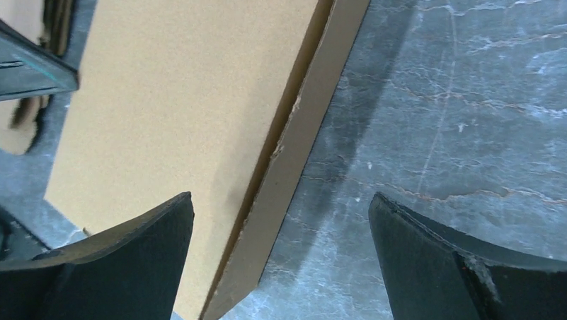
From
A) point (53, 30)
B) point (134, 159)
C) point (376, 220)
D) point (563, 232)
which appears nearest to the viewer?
point (376, 220)

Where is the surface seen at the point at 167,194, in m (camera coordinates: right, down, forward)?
(-0.071, 0.021, 0.188)

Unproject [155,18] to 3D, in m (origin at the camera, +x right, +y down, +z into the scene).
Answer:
(-0.084, -0.093, 0.200)

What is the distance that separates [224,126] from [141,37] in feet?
0.308

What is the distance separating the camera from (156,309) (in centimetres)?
10.5

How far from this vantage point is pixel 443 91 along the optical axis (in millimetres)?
185

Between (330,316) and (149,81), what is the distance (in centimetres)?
19.9

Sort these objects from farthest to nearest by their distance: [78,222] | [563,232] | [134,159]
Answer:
1. [78,222]
2. [134,159]
3. [563,232]

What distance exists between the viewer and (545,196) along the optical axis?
0.534ft

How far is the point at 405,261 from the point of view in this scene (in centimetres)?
10.5

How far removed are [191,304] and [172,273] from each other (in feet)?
0.216

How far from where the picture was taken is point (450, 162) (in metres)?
0.182

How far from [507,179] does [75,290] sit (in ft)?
0.659

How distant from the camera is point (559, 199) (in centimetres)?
16.0

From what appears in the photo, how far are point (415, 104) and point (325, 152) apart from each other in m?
0.065

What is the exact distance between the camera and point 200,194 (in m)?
0.176

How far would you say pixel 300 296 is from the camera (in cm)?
21.9

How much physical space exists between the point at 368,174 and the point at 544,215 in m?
0.095

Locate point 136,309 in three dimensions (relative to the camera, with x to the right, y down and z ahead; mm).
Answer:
(-44, 45, 91)

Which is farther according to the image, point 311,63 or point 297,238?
point 297,238

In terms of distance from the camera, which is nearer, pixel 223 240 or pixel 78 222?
pixel 223 240

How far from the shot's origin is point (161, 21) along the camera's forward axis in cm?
19.7

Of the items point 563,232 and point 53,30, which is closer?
point 563,232
